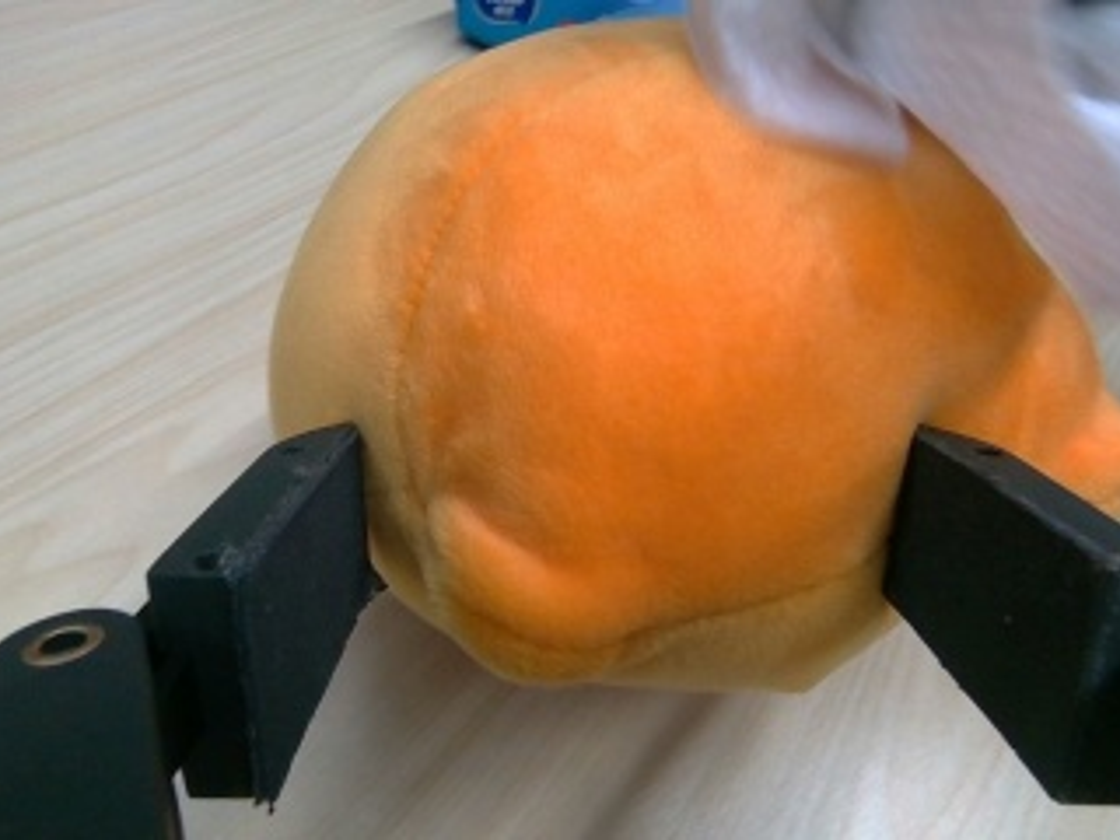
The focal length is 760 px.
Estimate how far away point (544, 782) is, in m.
0.151
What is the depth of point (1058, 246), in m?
0.104
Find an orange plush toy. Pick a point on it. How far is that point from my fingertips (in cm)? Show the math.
Where the fingertips would meet: at (624, 471), depth ≈ 11.4 cm
Orange plush toy: at (659, 351), depth ≈ 8.0 cm
Forward = object depth - fingertip depth = 8.0 - 11.4 = -3.4 cm
Right of the fingertips ≈ 0.1 cm
Down from the fingertips ≈ -1.5 cm
Straight-line distance = sqrt(forward^2 + right^2 + down^2) = sqrt((-3.4)^2 + 0.1^2 + (-1.5)^2) = 3.7 cm
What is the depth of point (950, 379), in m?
0.092
